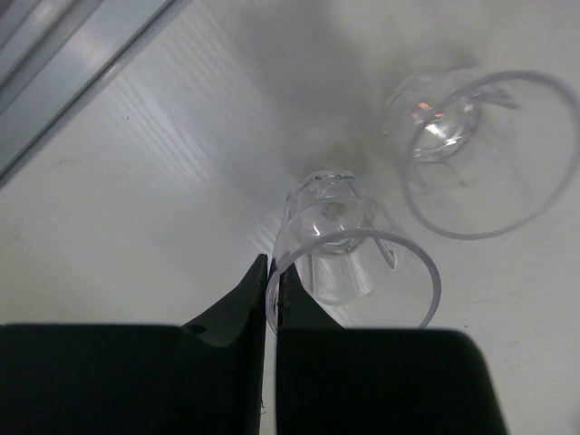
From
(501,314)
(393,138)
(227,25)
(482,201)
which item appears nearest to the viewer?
(227,25)

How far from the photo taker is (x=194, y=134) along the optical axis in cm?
19.1

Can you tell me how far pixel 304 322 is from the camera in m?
0.080

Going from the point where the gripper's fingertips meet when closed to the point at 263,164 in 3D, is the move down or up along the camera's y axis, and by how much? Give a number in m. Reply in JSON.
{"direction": "up", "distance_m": 0.048}

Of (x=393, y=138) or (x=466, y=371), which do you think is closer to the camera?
(x=466, y=371)

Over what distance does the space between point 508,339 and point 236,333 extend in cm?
27.9

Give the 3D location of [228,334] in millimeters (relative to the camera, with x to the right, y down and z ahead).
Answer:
(-12, 22, 69)

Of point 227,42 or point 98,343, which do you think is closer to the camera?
point 98,343

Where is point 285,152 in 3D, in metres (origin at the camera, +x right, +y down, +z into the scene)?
(-0.003, -0.037, 0.196)

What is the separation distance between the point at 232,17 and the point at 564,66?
163 millimetres

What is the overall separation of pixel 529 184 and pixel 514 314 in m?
0.107

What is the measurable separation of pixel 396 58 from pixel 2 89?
20.6 cm

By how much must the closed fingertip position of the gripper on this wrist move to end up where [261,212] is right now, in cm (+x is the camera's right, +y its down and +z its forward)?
(-1.1, -2.2, 6.6)

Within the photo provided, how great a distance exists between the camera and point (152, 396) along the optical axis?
3.0 centimetres

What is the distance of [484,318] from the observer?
0.856 feet

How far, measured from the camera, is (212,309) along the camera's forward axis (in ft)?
0.291

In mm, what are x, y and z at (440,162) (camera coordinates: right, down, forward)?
(85, -33, 199)

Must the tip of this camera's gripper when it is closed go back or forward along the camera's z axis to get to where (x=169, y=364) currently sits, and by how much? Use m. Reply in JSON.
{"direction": "back", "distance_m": 0.117}

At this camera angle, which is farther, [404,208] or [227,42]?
[404,208]

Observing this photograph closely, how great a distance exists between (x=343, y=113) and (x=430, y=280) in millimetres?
130

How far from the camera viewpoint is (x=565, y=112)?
0.184m

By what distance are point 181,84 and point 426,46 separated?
0.121 m

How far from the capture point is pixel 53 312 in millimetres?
258

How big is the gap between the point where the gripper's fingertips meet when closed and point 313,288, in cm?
8.0

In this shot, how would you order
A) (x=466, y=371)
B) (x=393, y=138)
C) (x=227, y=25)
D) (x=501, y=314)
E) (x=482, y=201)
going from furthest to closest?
(x=501, y=314) > (x=482, y=201) > (x=393, y=138) > (x=227, y=25) > (x=466, y=371)

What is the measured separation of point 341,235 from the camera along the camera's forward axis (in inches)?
7.83

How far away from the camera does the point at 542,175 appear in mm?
203
